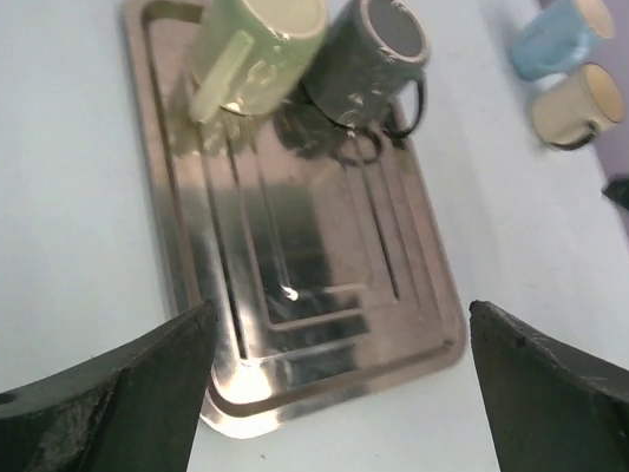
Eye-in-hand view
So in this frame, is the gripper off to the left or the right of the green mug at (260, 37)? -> right
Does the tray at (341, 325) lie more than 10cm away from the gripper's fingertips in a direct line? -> yes
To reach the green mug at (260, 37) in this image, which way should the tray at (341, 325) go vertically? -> up
